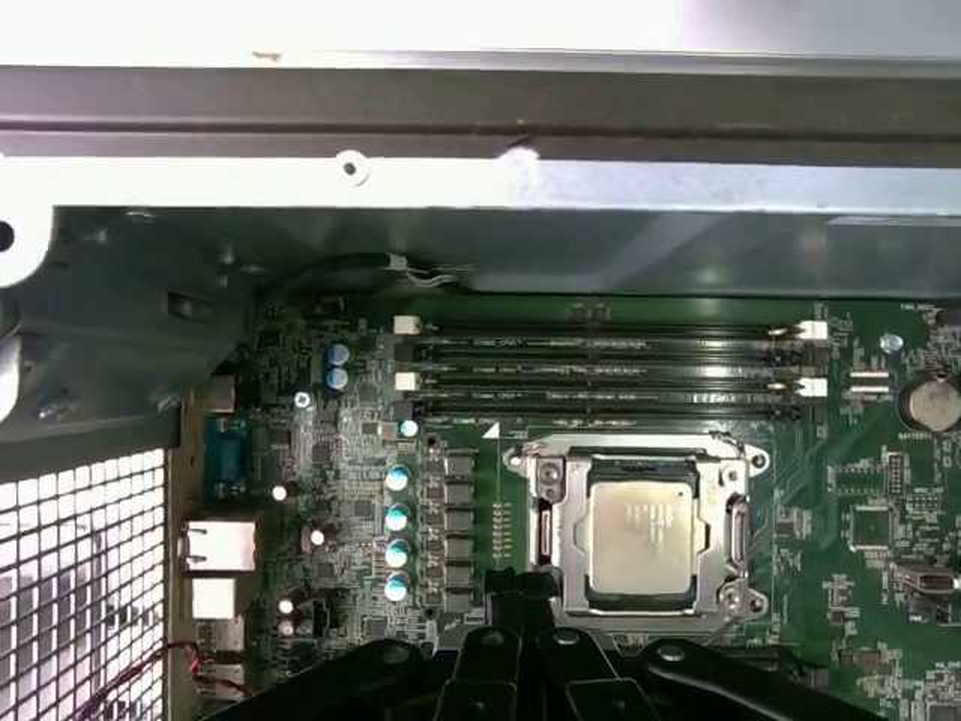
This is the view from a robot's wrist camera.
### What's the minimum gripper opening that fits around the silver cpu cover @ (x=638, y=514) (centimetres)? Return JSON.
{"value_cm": 8.2}

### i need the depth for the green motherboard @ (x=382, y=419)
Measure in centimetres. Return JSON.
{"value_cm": 22.9}

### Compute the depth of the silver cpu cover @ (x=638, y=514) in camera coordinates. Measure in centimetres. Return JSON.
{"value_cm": 22.1}

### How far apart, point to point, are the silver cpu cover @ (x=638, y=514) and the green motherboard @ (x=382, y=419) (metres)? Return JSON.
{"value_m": 0.103}

